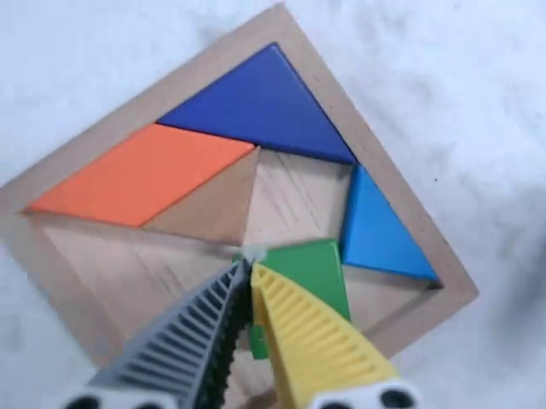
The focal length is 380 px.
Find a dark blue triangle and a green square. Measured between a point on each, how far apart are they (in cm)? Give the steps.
Dark blue triangle: at (260, 104), depth ≈ 12.7 cm
Green square: at (311, 263), depth ≈ 13.0 cm
Offset across the image ≈ 5.6 cm
Depth offset = 13.0 - 12.7 = 0.3 cm
Total distance = sqrt(offset across the image^2 + depth offset^2) = sqrt(5.6^2 + 0.3^2) = 5.6 cm
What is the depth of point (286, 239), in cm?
13.7
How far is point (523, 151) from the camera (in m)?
0.148
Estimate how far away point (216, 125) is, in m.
0.126
